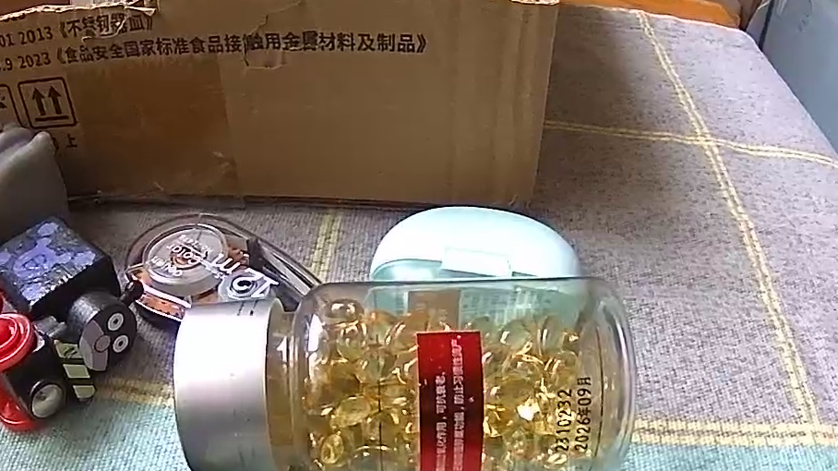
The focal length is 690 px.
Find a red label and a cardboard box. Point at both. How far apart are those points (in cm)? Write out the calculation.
Red label: at (448, 358), depth ≈ 13.0 cm
Cardboard box: at (269, 88), depth ≈ 18.9 cm
Offset across the image ≈ 9.2 cm
Depth offset = 18.9 - 13.0 = 5.9 cm
Straight-line distance = √(offset across the image² + depth offset²) = √(9.2² + 5.9²) = 10.9 cm
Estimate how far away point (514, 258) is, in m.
0.177
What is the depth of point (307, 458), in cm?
13.6
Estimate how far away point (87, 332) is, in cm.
15.9
